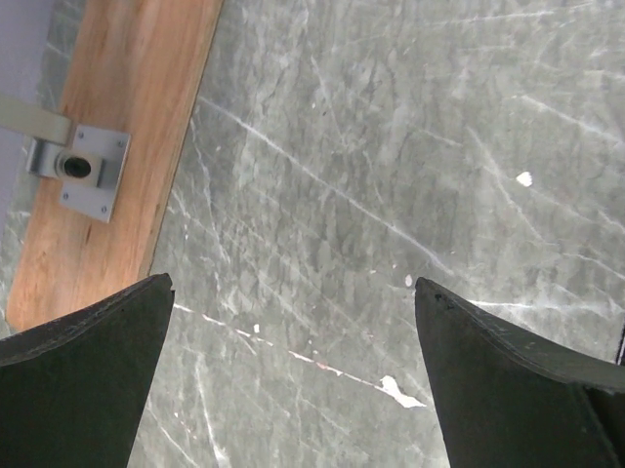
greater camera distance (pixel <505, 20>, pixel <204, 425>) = pixel <204, 425>
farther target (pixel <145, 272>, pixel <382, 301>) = pixel <145, 272>
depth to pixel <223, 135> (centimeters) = 41
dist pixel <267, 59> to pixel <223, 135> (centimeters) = 8
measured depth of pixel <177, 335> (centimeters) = 41
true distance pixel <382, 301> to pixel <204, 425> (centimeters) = 21
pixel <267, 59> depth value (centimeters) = 40
